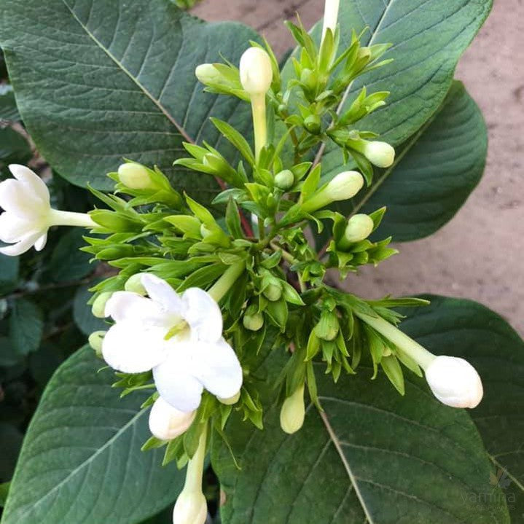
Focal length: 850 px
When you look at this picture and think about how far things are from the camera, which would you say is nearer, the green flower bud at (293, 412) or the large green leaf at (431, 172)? Should be the green flower bud.
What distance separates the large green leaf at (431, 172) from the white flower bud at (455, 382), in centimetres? Somewhere around 15.2 cm.
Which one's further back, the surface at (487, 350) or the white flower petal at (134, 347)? That's the surface at (487, 350).
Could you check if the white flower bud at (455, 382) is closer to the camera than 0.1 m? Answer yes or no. No
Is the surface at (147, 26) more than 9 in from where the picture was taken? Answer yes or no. Yes
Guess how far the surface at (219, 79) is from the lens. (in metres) Depth: 0.270 m.
